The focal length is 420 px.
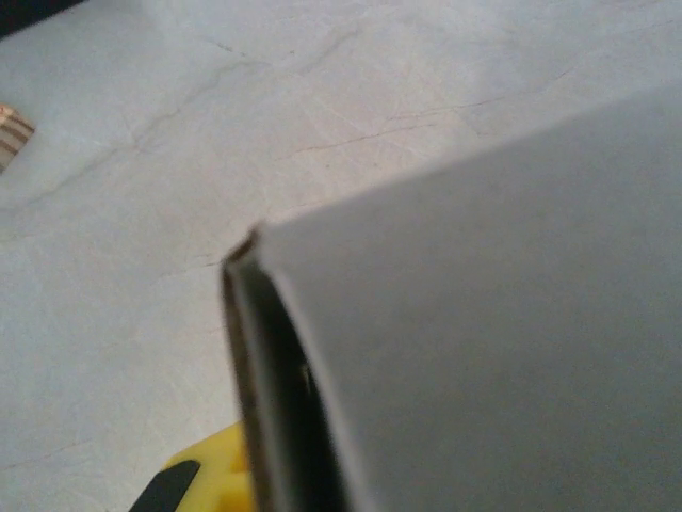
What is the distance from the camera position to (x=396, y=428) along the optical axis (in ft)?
0.244

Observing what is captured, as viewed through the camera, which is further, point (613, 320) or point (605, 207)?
point (605, 207)

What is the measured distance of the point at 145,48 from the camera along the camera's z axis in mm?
213

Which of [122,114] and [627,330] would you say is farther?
[122,114]

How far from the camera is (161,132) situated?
195 millimetres

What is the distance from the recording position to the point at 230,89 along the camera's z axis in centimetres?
20.2

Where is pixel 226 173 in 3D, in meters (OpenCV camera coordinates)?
(-0.048, -0.037, 0.187)

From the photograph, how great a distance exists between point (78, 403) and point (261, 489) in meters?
0.133

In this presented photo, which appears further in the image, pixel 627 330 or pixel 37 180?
pixel 37 180

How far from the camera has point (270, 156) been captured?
0.618ft

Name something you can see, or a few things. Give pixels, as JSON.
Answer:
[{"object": "paper box", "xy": [480, 321]}]

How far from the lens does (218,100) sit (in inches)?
7.87

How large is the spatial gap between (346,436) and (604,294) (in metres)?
0.131

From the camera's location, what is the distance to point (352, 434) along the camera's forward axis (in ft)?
0.233

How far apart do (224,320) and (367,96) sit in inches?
4.76

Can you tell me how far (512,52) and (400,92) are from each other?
60 millimetres

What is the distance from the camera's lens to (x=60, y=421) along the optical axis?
0.155m

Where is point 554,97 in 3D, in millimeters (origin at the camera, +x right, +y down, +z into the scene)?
(102, -74, 193)
